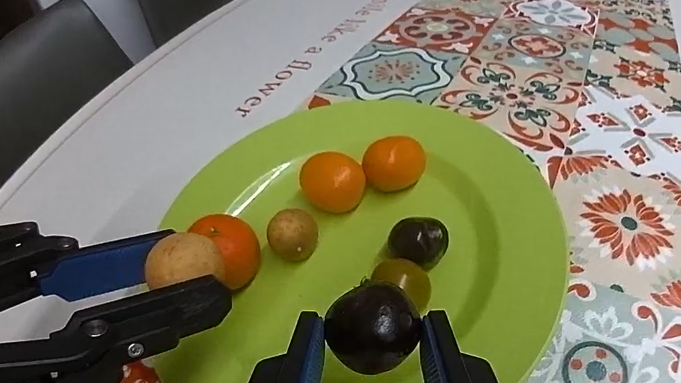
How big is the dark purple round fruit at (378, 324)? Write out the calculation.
Real size ≈ 2.8 cm
Opposite edges: (336, 357), (410, 299)
Apparent size = sqrt((410 - 336)^2 + (357 - 299)^2) = 94 px
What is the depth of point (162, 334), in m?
0.105
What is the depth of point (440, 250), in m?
0.192
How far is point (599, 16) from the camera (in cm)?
37.6
